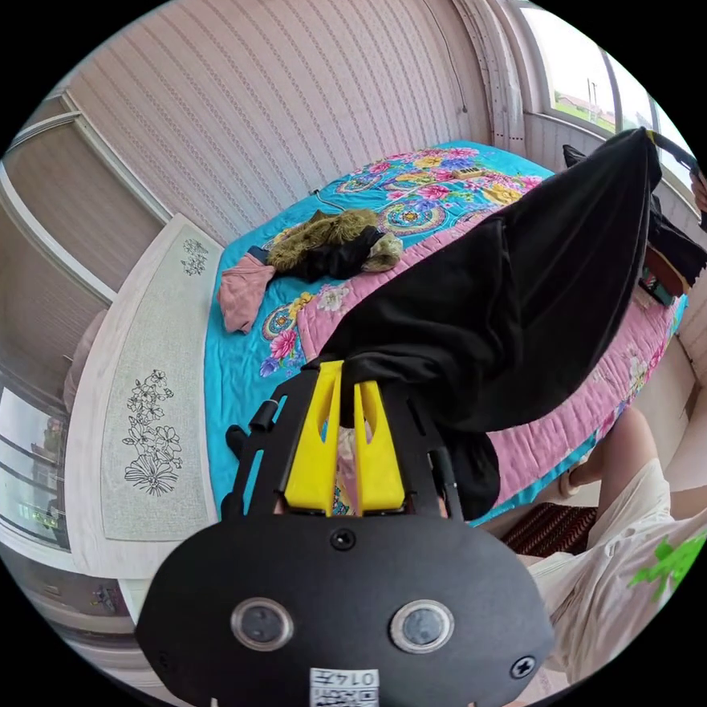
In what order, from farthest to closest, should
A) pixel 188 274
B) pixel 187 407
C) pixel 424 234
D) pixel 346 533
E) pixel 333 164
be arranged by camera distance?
pixel 333 164 → pixel 188 274 → pixel 424 234 → pixel 187 407 → pixel 346 533

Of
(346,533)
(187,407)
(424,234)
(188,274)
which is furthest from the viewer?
(188,274)

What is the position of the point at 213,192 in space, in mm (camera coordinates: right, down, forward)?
(-1045, -1217, 1238)

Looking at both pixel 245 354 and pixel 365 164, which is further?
pixel 365 164

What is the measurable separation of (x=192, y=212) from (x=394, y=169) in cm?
154.4

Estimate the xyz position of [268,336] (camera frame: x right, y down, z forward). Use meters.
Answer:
(-0.359, -0.073, 0.910)

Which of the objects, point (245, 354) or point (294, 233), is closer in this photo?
point (245, 354)

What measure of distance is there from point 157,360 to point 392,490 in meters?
0.991

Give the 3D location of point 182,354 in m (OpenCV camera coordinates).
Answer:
(-0.745, -0.003, 0.817)

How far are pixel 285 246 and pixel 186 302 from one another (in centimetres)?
59.0

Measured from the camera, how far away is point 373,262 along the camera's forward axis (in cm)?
83.9

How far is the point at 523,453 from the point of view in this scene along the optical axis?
0.423m

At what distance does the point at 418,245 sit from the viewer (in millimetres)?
850

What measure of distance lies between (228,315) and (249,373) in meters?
0.333

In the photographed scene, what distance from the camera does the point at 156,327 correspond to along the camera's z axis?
740mm

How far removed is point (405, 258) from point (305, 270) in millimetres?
435

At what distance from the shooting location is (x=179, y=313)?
2.931 ft

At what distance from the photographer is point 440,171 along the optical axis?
1.101 meters

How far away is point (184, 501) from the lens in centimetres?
50.6

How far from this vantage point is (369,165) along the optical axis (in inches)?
57.47

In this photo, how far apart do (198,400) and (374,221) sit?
1058 mm

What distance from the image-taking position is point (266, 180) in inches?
52.57
